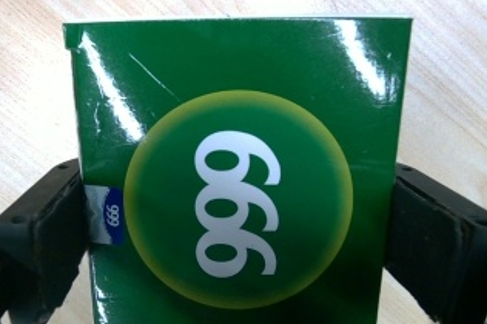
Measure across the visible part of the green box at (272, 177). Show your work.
True span ≈ 7.0 cm
Opposite edges: (83, 177), (393, 177)
Apparent span = 393 − 83 = 310 px
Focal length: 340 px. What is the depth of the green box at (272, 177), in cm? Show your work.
Depth = focal length × true span / apparent span = 340 × 7.0 / 310 = 7.7 cm
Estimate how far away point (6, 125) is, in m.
0.157
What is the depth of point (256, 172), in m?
0.074
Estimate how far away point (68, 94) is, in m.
0.153
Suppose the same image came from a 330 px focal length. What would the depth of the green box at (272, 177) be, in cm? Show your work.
Depth = focal length × true span / apparent span = 330 × 7.0 / 310 = 7.5 cm
